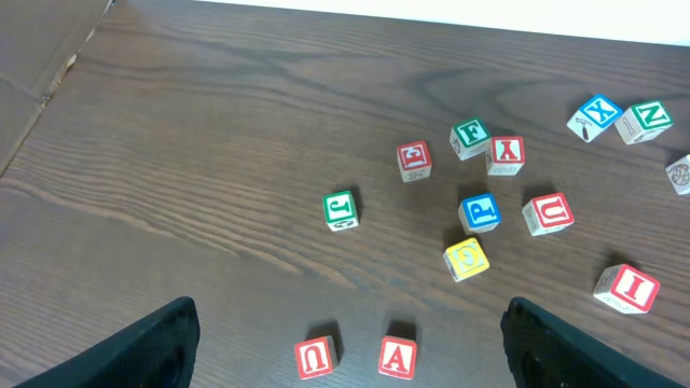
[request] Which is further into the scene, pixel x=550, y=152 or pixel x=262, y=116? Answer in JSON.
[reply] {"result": "pixel x=262, y=116"}
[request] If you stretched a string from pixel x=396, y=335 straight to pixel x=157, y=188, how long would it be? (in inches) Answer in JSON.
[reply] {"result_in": 13.1}
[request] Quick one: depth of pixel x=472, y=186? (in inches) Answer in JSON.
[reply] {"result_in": 14.7}
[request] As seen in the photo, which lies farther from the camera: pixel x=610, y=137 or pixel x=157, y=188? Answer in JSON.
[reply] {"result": "pixel x=157, y=188"}
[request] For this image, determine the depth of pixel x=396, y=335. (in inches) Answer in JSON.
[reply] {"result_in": 13.2}
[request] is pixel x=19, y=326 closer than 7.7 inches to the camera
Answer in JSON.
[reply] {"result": false}
